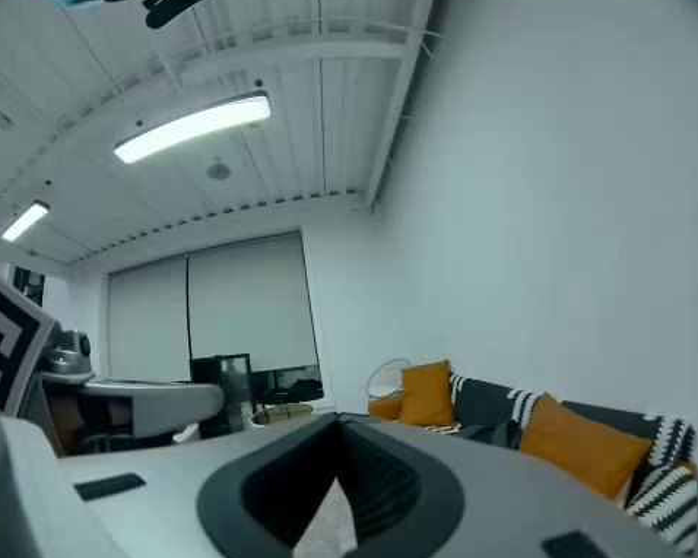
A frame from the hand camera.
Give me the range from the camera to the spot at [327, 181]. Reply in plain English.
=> Its depth is about 2.6 metres.
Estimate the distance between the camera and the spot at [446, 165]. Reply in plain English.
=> It's about 1.4 metres away.
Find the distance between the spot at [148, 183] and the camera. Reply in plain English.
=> The spot at [148, 183] sits about 1.7 metres away.
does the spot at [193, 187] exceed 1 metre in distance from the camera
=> Yes
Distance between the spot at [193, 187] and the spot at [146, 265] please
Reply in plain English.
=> Roughly 1.7 metres in a straight line.
